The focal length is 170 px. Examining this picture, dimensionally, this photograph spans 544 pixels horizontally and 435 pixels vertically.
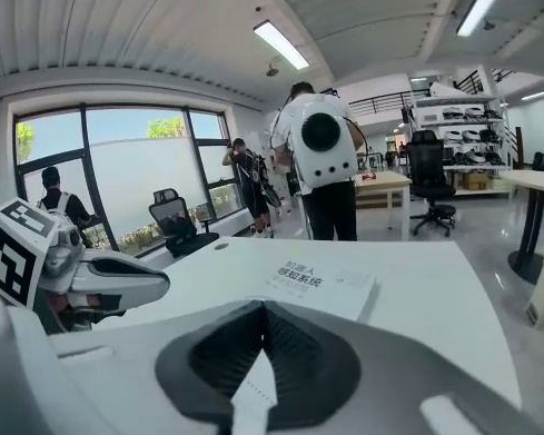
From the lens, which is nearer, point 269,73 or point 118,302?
point 118,302

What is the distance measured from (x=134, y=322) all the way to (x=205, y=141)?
311.3 cm

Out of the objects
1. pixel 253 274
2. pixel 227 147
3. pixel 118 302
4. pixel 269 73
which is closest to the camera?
pixel 118 302

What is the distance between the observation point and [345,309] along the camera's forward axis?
22.7cm

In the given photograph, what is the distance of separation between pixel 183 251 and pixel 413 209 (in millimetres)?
3476

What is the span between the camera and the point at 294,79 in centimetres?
283.2

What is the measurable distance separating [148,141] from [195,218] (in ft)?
4.483

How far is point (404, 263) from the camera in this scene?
0.295 metres

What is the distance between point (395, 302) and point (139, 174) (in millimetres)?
2606

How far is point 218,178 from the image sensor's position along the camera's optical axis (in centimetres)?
301.6

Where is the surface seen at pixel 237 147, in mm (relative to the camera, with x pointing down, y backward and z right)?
(-1056, -2362, -513)

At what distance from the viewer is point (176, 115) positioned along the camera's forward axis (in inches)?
88.54

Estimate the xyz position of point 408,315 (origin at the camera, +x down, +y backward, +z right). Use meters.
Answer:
(0.142, -0.185, 0.201)

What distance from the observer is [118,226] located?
1.555 m

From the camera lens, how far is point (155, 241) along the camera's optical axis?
197.7 centimetres

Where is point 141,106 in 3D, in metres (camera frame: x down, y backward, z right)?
(-1.617, -1.747, -1.862)

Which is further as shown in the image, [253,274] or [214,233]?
[214,233]

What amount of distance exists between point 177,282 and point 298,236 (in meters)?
2.182

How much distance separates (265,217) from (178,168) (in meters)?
1.578

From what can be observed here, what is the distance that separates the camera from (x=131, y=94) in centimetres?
149.2

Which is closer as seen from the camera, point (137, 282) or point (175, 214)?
point (137, 282)

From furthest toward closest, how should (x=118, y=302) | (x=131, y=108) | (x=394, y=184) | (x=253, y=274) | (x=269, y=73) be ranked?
(x=269, y=73), (x=131, y=108), (x=394, y=184), (x=253, y=274), (x=118, y=302)

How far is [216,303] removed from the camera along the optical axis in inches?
12.09
